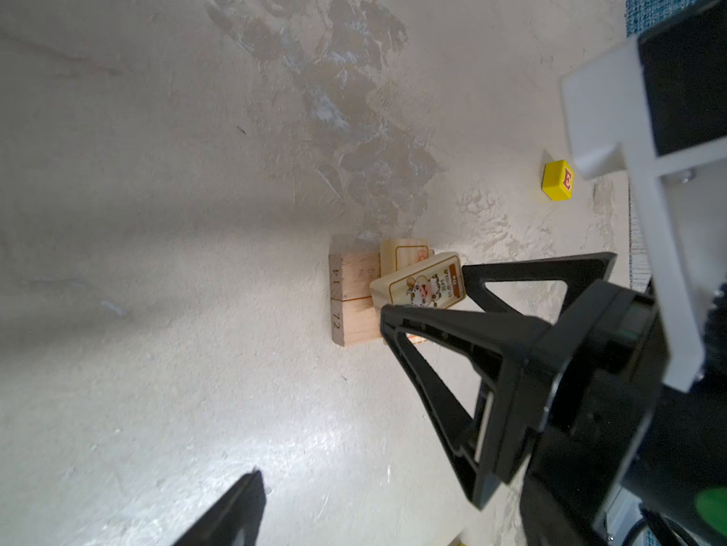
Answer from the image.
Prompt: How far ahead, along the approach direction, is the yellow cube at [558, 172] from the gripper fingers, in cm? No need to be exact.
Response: Around 28 centimetres forward.

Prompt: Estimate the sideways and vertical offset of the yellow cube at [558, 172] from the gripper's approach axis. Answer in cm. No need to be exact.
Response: It's 18 centimetres to the right and 3 centimetres up in the gripper's frame.

